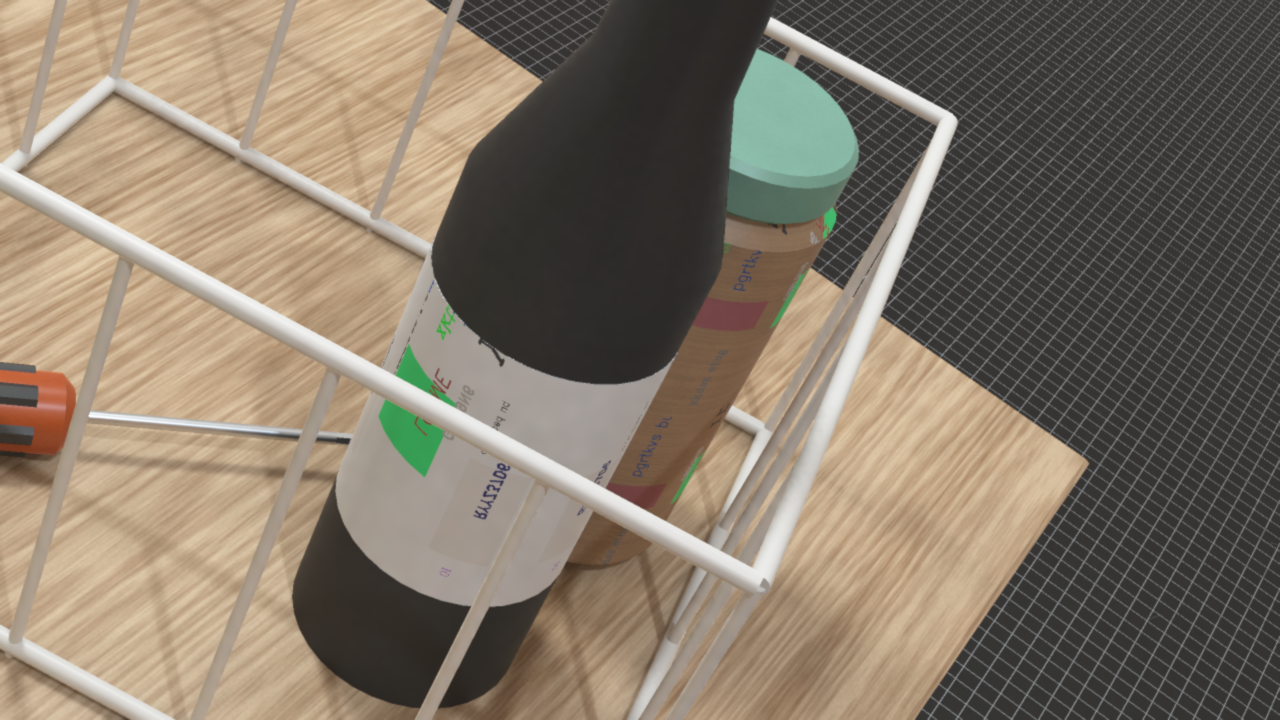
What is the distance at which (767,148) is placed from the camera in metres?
0.48

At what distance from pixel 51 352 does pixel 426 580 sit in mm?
139

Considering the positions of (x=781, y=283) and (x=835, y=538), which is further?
(x=835, y=538)

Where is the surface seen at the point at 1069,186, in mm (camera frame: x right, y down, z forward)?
(475, -192, 2275)

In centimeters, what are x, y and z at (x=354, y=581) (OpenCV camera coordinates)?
(-6.8, 5.3, 49.0)

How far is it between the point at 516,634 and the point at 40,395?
132 millimetres

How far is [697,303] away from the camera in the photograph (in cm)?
44.1

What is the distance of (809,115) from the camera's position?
50.4 centimetres

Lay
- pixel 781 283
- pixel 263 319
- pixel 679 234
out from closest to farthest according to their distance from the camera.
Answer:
1. pixel 263 319
2. pixel 679 234
3. pixel 781 283

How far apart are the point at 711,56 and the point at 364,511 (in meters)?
0.14

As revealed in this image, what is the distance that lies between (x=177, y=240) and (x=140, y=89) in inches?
2.51

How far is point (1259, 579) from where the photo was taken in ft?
6.14

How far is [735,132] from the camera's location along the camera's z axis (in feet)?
1.59

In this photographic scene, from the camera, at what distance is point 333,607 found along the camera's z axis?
0.50 m

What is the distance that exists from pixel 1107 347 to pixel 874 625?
4.997 feet

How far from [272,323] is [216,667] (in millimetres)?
98

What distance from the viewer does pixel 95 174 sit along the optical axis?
1.999ft

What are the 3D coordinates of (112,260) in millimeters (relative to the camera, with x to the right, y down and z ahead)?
(-150, -28, 585)

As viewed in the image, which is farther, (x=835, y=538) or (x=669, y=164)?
(x=835, y=538)

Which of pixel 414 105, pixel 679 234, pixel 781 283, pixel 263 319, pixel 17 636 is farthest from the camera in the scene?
pixel 414 105

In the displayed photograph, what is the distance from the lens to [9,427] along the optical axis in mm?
504

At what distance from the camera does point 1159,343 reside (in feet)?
6.91

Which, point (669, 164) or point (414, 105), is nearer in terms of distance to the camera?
point (669, 164)
